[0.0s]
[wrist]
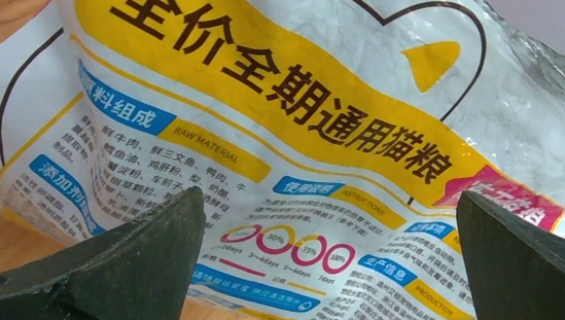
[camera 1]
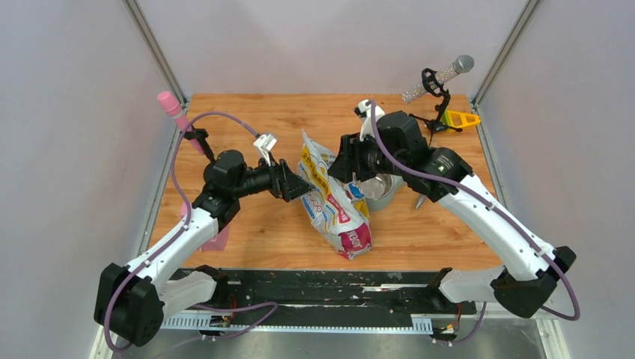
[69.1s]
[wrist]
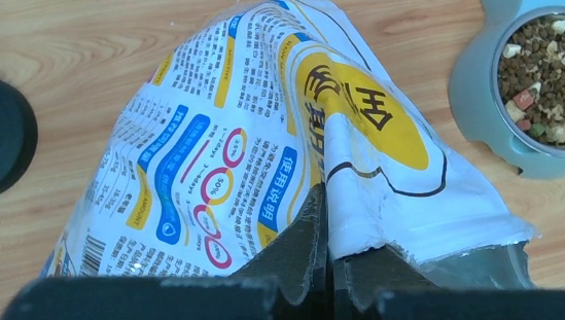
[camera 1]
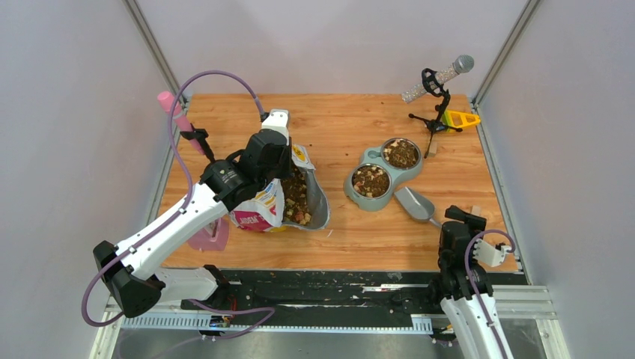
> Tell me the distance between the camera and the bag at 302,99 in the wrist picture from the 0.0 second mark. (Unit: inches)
I'd say 5.1 inches.
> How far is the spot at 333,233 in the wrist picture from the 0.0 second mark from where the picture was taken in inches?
Approximately 7.3 inches.
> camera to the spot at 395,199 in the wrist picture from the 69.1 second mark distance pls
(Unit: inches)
The spot at 395,199 in the wrist picture from the 69.1 second mark sits about 5.5 inches away.
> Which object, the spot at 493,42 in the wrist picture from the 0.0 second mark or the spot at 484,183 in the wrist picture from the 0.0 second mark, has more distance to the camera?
The spot at 484,183 in the wrist picture from the 0.0 second mark, it's more distant.
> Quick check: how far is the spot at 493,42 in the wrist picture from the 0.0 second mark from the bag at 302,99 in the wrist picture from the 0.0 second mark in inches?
roughly 2.2 inches
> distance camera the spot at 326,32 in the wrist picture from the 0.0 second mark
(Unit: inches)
4.5 inches or so.
